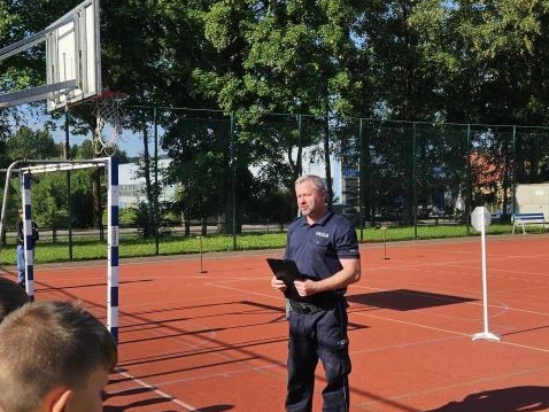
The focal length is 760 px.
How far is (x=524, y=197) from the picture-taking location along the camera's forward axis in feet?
105

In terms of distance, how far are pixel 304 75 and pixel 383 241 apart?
8.00 metres

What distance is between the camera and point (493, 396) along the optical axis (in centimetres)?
658

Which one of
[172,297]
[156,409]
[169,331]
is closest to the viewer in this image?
[156,409]

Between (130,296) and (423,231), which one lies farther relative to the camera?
(423,231)

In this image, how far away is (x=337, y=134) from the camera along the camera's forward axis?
28459 millimetres

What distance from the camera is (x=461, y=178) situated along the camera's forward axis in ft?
99.7

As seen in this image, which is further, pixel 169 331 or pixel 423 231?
pixel 423 231

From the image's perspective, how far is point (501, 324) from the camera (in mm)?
10060

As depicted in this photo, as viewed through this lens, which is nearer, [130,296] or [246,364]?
[246,364]

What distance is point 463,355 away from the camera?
8.22 metres

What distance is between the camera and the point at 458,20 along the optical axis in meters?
37.6

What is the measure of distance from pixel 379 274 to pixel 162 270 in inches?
201

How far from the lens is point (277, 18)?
30.6m

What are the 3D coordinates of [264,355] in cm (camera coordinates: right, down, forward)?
(-10, 166, 843)

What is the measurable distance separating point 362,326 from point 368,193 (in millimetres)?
18677

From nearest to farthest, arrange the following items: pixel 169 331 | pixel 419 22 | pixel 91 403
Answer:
1. pixel 91 403
2. pixel 169 331
3. pixel 419 22

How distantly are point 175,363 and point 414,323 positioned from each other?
3.64 metres

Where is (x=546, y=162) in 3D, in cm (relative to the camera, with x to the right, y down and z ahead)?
(1182, -189, 3278)

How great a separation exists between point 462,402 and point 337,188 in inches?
884

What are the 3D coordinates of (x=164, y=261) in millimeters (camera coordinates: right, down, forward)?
(-2886, 1465, 20241)

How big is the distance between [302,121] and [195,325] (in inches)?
680

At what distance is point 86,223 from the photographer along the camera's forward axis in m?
22.5
